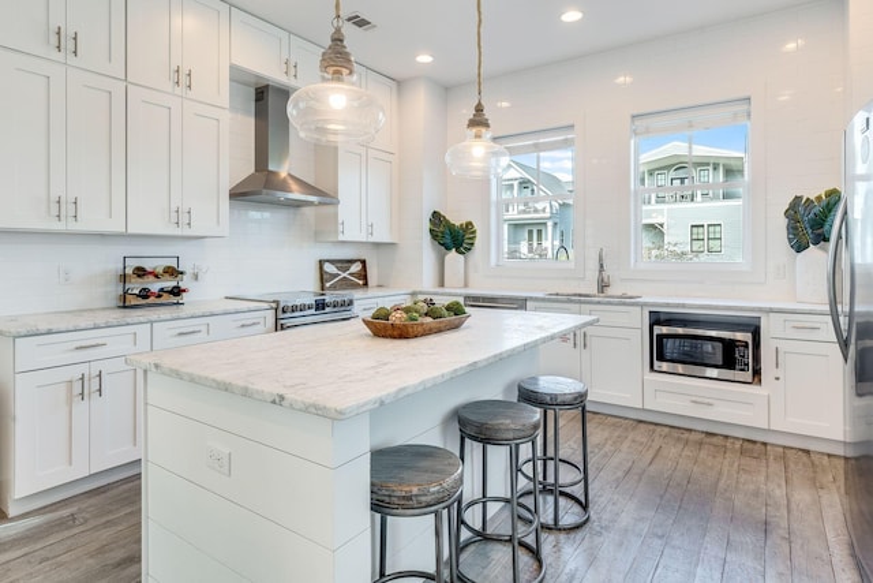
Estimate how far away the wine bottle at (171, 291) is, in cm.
344.7
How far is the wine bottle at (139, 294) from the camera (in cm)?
333.3
